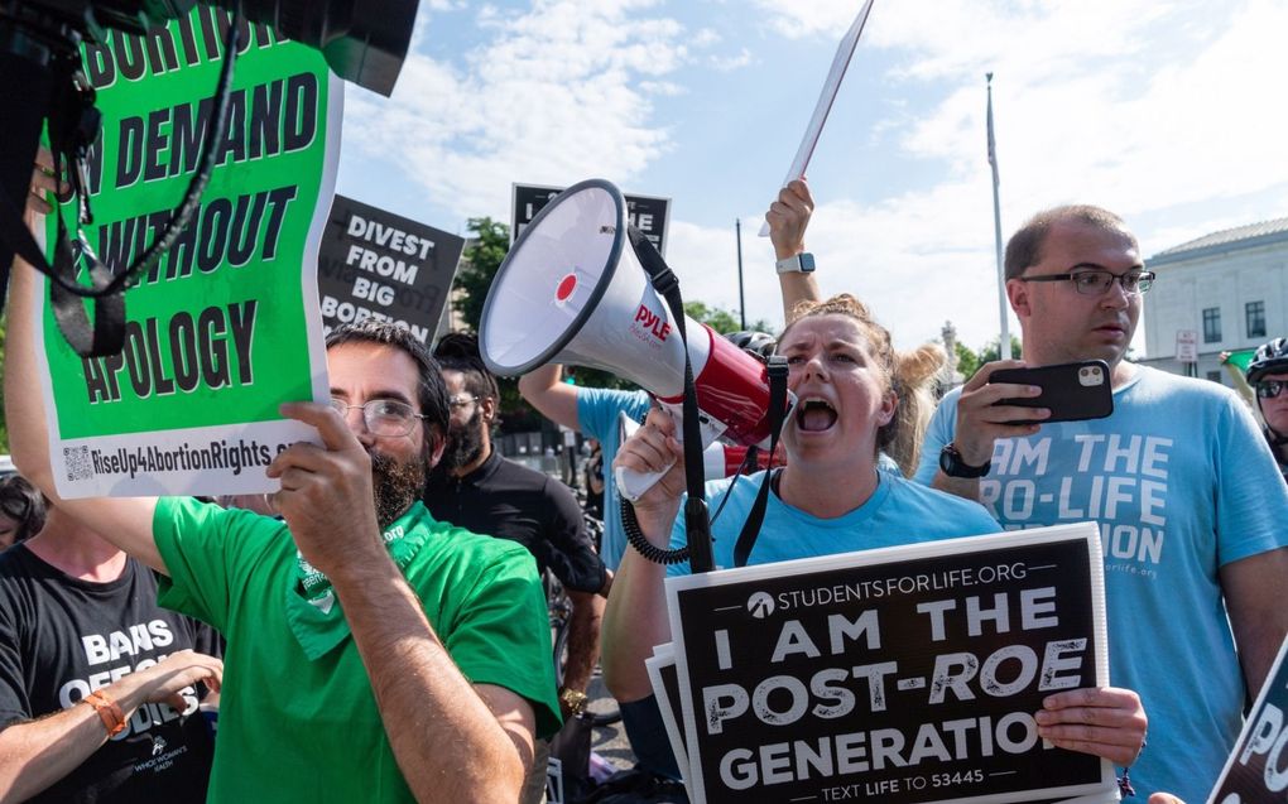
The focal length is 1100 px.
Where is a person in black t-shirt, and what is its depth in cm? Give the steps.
Location: (515, 501)
Opposite edges: (436, 350), (597, 654)
Apparent size = √((597 − 436)² + (654 − 350)²) = 344 px
Physical size ≈ 63.5 cm
Distance = focal length × physical size ÷ apparent size = 1100 × 63.5 ÷ 344 = 203.1 cm
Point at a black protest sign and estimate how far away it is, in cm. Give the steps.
Location: (892, 670)
Opposite edges: (683, 697), (1104, 648)
Apparent size = √((1104 − 683)² + (697 − 648)²) = 424 px
Physical size ≈ 37.4 cm
Distance = focal length × physical size ÷ apparent size = 1100 × 37.4 ÷ 424 = 97.0 cm
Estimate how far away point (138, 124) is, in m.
0.912
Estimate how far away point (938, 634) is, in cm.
96.6
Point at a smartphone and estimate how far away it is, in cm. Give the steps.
Location: (1063, 390)
Opposite edges: (988, 380), (1113, 394)
Apparent size = √((1113 − 988)² + (394 − 380)²) = 126 px
Physical size ≈ 14.0 cm
Distance = focal length × physical size ÷ apparent size = 1100 × 14.0 ÷ 126 = 122.2 cm
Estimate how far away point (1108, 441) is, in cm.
130.1
